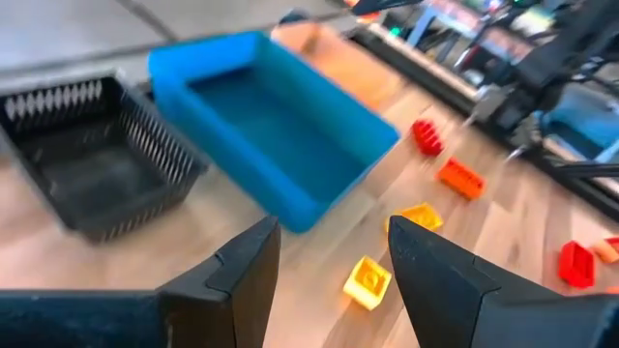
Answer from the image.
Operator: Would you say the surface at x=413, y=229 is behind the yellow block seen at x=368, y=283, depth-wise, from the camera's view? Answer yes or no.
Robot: No
